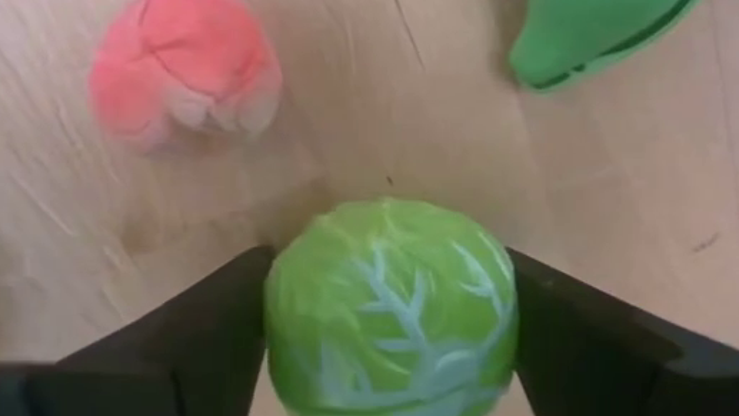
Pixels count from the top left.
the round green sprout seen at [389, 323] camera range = 3.2 inches
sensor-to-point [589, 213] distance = 4.6 inches
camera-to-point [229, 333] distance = 2.8 inches
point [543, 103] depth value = 4.2 inches
